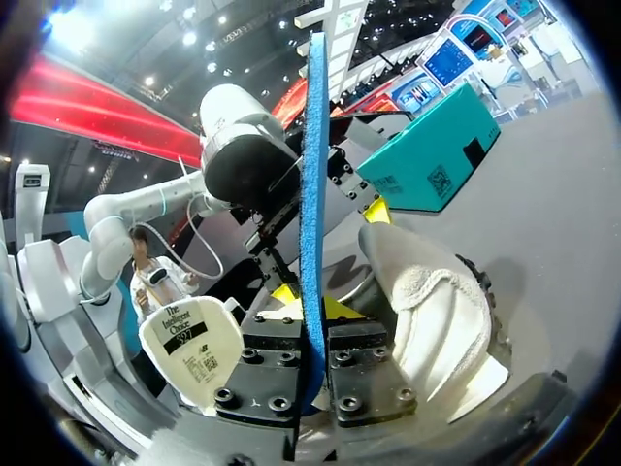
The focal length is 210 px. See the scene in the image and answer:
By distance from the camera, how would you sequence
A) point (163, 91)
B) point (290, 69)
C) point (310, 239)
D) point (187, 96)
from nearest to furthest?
1. point (310, 239)
2. point (163, 91)
3. point (187, 96)
4. point (290, 69)

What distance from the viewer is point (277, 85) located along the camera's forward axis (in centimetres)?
516.5

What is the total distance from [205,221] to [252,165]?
9.220ft

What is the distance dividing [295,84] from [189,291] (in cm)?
651.3

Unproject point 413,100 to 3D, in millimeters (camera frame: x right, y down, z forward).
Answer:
(3295, -4111, 5400)

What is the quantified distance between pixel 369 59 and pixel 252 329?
819.2 cm

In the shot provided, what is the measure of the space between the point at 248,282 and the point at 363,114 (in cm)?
272.3

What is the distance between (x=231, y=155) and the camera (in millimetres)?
141

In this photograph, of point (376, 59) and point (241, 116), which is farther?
point (376, 59)

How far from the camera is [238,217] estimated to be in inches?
99.53

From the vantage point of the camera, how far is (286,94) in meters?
5.520

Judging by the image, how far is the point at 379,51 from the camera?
203.79 inches

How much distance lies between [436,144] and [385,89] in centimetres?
730.1

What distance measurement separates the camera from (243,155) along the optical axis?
0.147 metres

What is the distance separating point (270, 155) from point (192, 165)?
6.495 meters

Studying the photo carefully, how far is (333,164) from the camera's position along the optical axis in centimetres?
16.5

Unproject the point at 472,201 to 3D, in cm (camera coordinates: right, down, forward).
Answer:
(23.6, -3.4, 24.3)

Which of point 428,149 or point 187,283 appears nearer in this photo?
point 428,149

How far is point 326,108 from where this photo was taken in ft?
0.251

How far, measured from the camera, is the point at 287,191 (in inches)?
7.59

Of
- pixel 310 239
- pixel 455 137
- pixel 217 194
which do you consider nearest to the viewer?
pixel 310 239

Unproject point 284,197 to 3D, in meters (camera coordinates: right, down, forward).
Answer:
(-0.029, -0.025, 0.195)

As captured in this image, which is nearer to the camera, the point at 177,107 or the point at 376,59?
the point at 177,107
